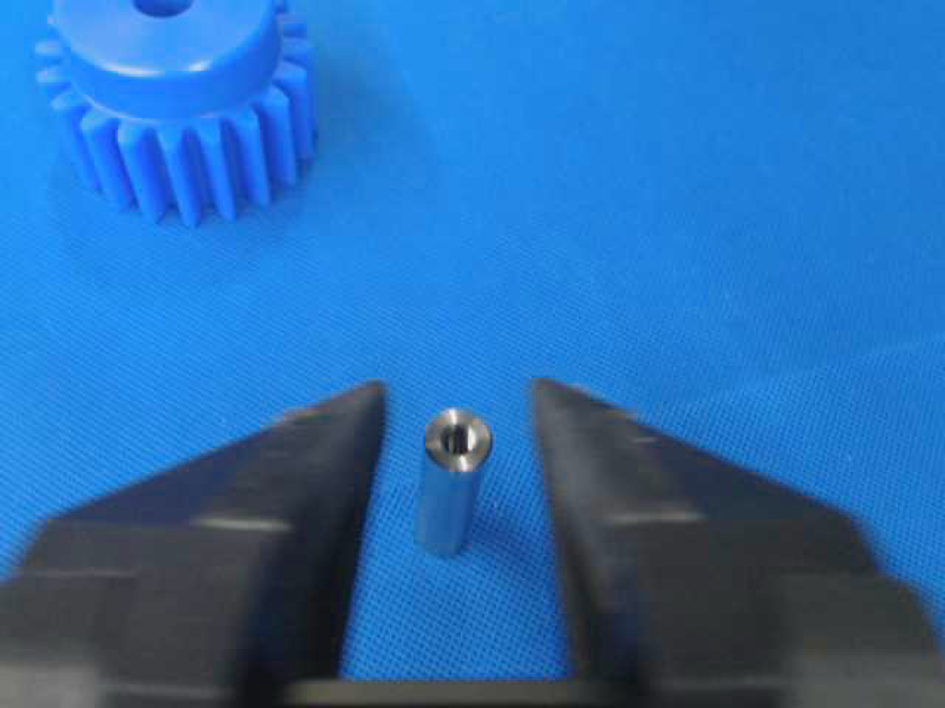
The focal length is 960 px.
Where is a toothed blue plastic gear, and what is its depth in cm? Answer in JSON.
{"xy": [182, 99], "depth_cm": 21.3}
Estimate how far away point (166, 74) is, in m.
0.208
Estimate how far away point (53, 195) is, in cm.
24.0
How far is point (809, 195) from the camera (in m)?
0.260
